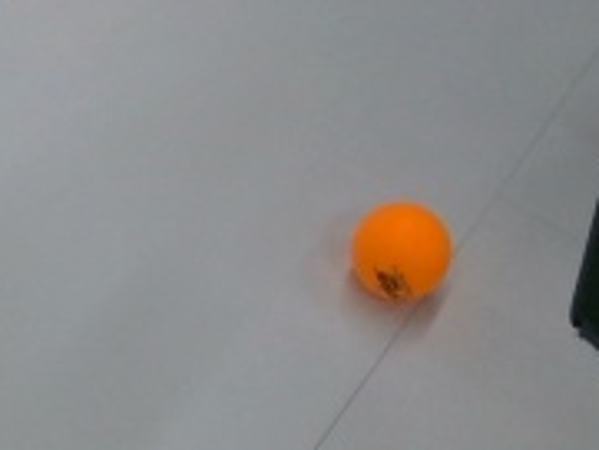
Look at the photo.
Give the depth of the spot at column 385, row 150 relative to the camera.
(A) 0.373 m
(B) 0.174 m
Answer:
A
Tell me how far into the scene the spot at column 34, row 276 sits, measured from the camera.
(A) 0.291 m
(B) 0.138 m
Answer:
A
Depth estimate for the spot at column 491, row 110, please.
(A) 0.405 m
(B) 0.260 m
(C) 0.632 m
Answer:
A
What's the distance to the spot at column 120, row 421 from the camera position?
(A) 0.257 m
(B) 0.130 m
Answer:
A
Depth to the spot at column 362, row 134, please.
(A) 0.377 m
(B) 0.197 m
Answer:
A
